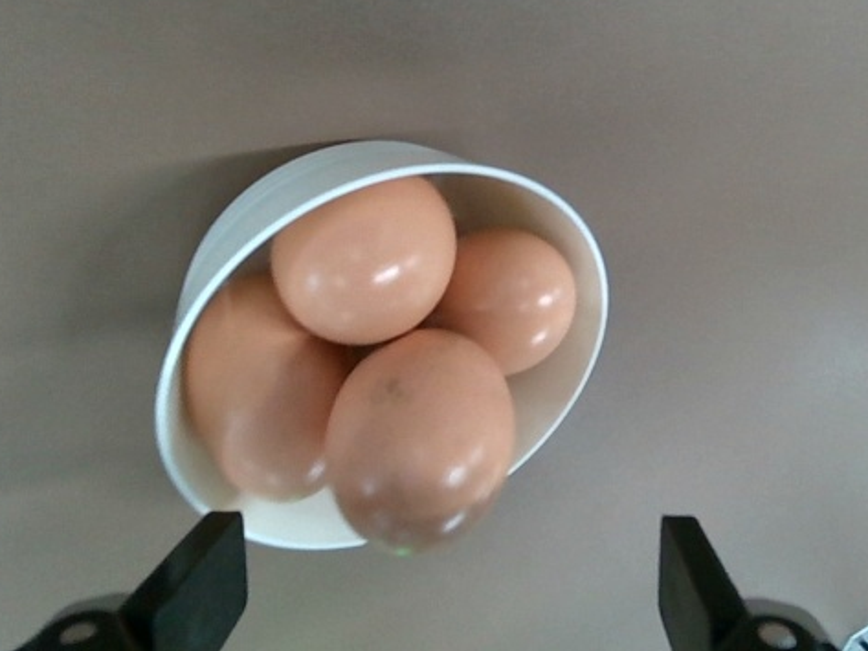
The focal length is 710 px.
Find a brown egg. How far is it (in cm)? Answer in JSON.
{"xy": [360, 264], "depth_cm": 15.2}
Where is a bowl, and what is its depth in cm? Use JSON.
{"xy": [487, 197], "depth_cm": 19.1}
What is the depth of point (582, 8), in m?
0.202
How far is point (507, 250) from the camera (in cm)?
18.5
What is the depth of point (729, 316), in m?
0.315
